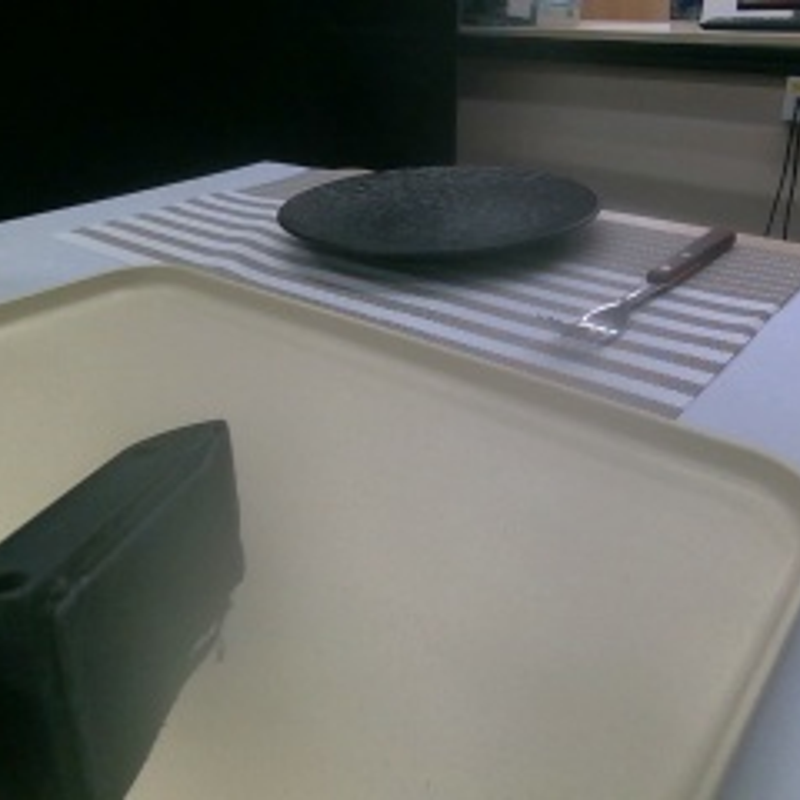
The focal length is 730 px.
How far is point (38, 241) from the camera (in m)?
0.481
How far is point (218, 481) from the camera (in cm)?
8.1
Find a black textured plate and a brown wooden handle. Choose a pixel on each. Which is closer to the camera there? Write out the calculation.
Black textured plate: at (428, 211), depth: about 50.5 cm
Brown wooden handle: at (705, 251), depth: about 42.6 cm
Compare the depths: 42.6 < 50.5
Answer: brown wooden handle
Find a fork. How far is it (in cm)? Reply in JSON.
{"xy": [601, 325], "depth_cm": 35.4}
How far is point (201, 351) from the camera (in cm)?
32.5
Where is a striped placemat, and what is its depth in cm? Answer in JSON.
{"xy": [481, 308], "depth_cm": 37.2}
